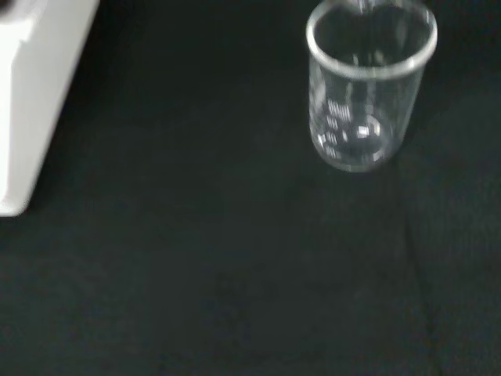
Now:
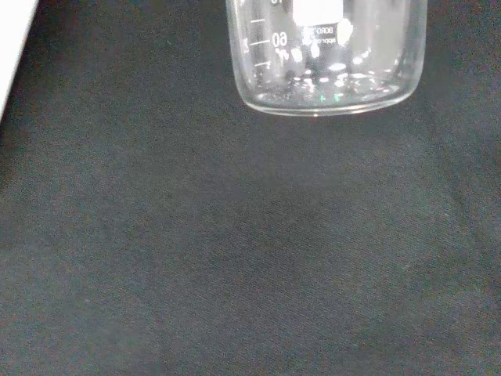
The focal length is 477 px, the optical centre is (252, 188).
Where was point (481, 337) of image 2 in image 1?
[412, 355]
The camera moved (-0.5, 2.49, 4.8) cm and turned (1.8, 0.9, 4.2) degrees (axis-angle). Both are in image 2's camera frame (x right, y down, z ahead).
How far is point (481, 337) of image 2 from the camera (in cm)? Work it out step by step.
Match in image 1: (412, 355)
Lens distortion: small
Without the rotation = (412, 355) rotated by (-1.8, -0.9, -4.2) degrees = (418, 359)
Parallax in x = 418 - 481 = -63 px
Pixels from centre = 418 - 252 = 166 px
Depth = (focal length · move right - pixels from centre · move ahead) / parallax = (477 · (-0.5) - 166 · 4.8) / (-63) = (-238.5 - 796.8) / (-63) = -1035.3 / (-63) = 16.4 cm
